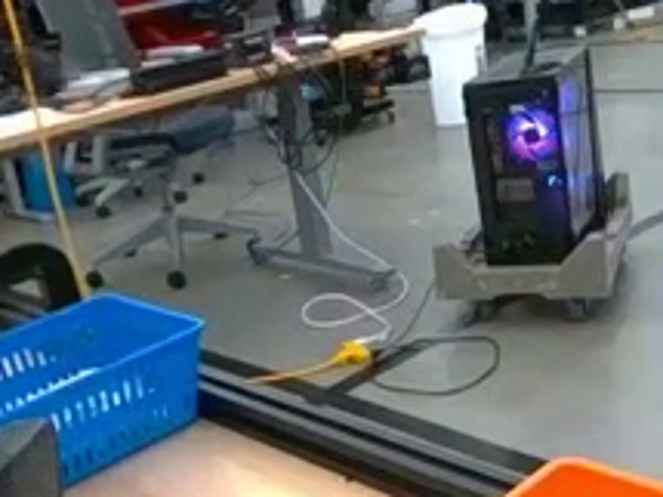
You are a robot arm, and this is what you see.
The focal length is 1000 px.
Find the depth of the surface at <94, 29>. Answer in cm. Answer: 277.6 cm or so.
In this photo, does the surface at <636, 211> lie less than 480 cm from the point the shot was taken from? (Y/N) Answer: Y
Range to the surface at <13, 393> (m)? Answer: 0.579 m.
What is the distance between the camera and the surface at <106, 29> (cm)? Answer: The camera is 278.9 cm from the surface at <106, 29>.
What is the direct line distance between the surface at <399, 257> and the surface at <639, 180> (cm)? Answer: Best guess: 96.6 cm.
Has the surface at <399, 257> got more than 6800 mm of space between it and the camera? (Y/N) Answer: N
